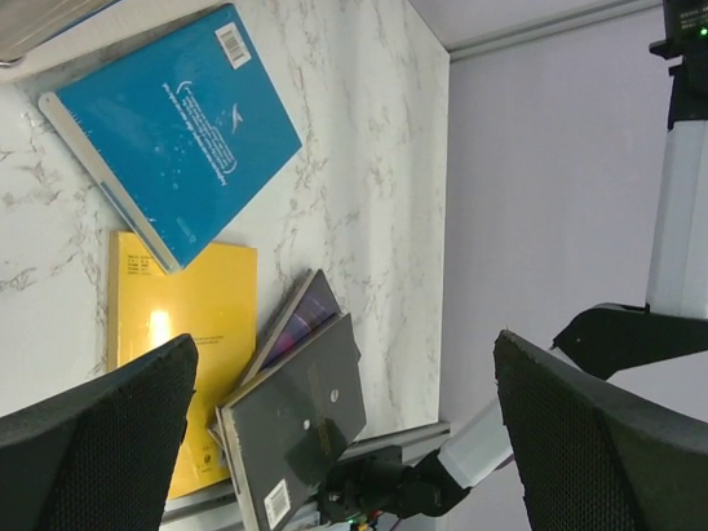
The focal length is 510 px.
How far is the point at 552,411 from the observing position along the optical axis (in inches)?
4.06

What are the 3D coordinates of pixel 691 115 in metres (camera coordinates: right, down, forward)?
(0.309, -0.137, 0.467)

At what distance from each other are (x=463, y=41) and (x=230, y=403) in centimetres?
86.6

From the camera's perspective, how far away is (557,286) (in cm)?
86.6

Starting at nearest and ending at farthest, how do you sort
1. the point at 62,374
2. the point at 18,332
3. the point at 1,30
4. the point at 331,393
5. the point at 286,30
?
the point at 1,30
the point at 18,332
the point at 62,374
the point at 331,393
the point at 286,30

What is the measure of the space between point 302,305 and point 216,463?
177 mm

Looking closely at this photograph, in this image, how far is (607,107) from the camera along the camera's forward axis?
2.848 feet

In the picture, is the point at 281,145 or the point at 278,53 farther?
the point at 278,53

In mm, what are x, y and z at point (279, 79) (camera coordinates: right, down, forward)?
(-83, -206, 564)

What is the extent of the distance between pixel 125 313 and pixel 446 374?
68.1 cm

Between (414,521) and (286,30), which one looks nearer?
(286,30)

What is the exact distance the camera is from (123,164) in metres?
0.36

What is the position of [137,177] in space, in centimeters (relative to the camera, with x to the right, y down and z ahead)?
(-15.8, -6.4, 36.8)

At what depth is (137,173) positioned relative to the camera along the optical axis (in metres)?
0.37

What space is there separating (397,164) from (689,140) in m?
0.41

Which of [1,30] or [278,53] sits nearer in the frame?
[1,30]

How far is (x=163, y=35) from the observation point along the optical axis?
16.19 inches

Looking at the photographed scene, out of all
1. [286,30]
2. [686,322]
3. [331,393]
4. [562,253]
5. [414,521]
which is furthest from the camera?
[562,253]

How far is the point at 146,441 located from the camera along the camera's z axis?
0.11 m

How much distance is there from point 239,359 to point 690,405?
0.68 metres

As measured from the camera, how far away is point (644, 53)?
33.40 inches

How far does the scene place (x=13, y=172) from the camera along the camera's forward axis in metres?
0.33
